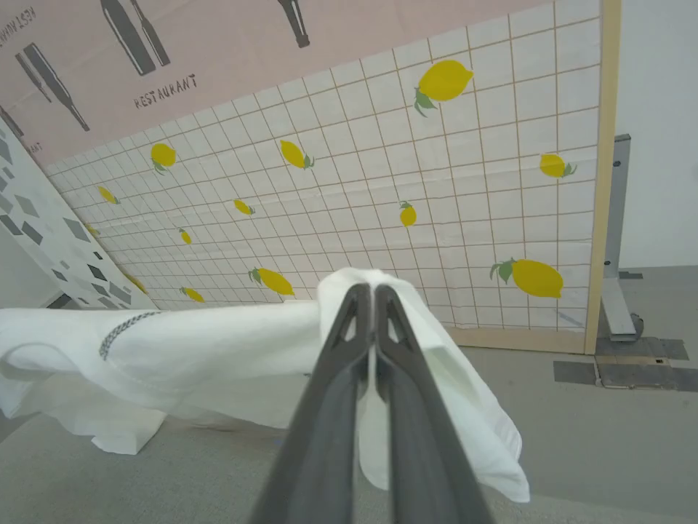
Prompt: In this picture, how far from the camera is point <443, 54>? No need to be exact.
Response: ~47 centimeters

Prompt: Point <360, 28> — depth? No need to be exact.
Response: ~48 centimeters

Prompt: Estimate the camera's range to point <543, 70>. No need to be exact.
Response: ~44 centimeters

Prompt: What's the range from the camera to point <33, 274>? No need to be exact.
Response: ~158 centimeters

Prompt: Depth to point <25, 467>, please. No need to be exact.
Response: ~44 centimeters

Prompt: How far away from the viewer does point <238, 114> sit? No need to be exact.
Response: ~64 centimeters

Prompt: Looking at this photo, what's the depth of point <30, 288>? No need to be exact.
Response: ~161 centimeters

